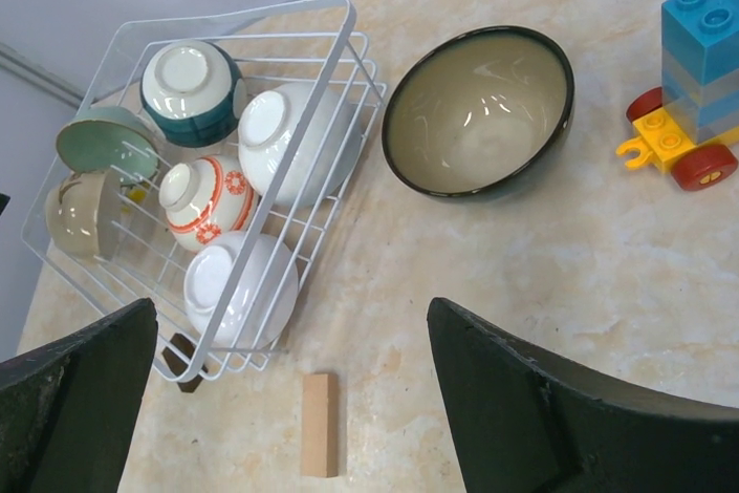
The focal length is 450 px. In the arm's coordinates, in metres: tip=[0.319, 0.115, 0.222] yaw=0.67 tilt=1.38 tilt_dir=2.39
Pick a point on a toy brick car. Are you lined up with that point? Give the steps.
Toy brick car: at (688, 115)
Going straight down, the gripper lands at: (485, 387)
Error right in the picture ≈ 0.142 m
Error up in the picture ≈ 0.117 m
Picture right, in the arm's axes = (cos(yaw), sin(yaw)) = (cos(0.67), sin(0.67)) = (0.784, 0.621)
Picture up, in the arm's axes = (-sin(yaw), cos(yaw)) = (-0.621, 0.784)
Move = error right × picture right + error up × picture up = 0.142 × (0.784, 0.621) + 0.117 × (-0.621, 0.784) = (0.039, 0.180) m
Target = tip + move = (0.319, 0.115) + (0.039, 0.180) = (0.358, 0.295) m
Distance to move = √(0.039² + 0.180²) = 0.184 m
Lined up (within 0.02 m)? 0.184 ≥ 0.02, so no
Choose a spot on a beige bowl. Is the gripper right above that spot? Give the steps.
Beige bowl: at (478, 114)
Going straight down, the gripper lands at: (485, 387)
Error right in the picture ≈ 0.037 m
Error up in the picture ≈ 0.194 m
Picture right, in the arm's axes = (cos(yaw), sin(yaw)) = (cos(0.67), sin(0.67)) = (0.784, 0.621)
Picture up, in the arm's axes = (-sin(yaw), cos(yaw)) = (-0.621, 0.784)
Move = error right × picture right + error up × picture up = 0.037 × (0.784, 0.621) + 0.194 × (-0.621, 0.784) = (-0.091, 0.175) m
Target = tip + move = (0.319, 0.115) + (-0.091, 0.175) = (0.228, 0.290) m
Distance to move = √((-0.091)² + 0.175²) = 0.197 m
Lined up (within 0.02 m)? 0.197 ≥ 0.02, so no
